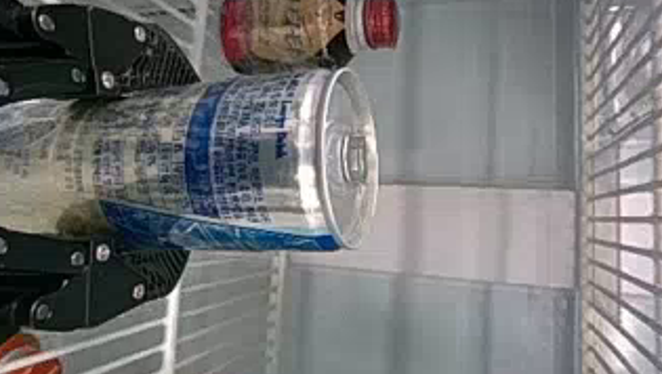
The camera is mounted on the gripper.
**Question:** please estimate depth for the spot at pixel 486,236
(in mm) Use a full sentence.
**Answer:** The depth of the spot at pixel 486,236 is 406 millimeters.

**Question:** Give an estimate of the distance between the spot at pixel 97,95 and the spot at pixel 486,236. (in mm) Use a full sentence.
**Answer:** A string stretched from the spot at pixel 97,95 to the spot at pixel 486,236 would measure 350 millimeters.

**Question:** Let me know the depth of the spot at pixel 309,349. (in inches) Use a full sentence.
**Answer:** From where the picture was taken, the spot at pixel 309,349 is about 18.8 inches away.

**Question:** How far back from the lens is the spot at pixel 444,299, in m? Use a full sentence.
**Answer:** The spot at pixel 444,299 has a depth from the camera of 0.434 meters.

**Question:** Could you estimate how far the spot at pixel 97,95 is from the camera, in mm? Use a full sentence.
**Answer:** From the lens, the spot at pixel 97,95 is about 134 millimeters away.

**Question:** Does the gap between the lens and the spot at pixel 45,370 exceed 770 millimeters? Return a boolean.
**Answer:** false

